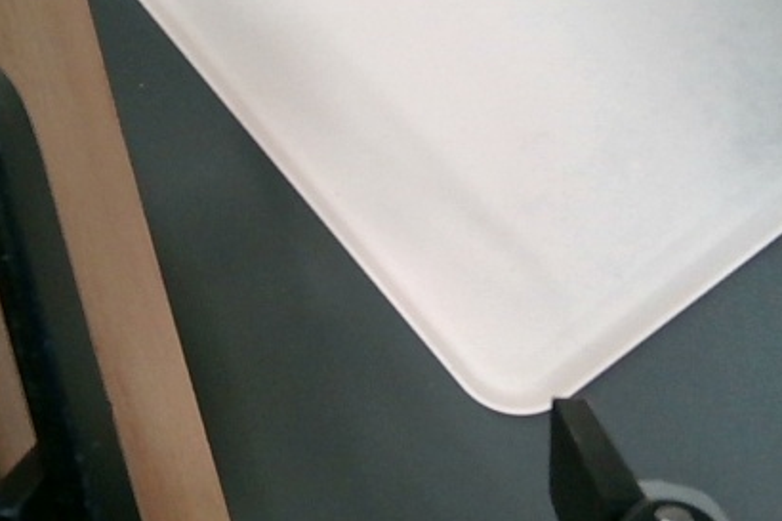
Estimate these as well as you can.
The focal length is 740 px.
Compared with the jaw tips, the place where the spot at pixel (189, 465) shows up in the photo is lower.
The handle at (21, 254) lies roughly 7 cm from the fingertips.
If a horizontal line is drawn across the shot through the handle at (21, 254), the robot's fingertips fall below it.
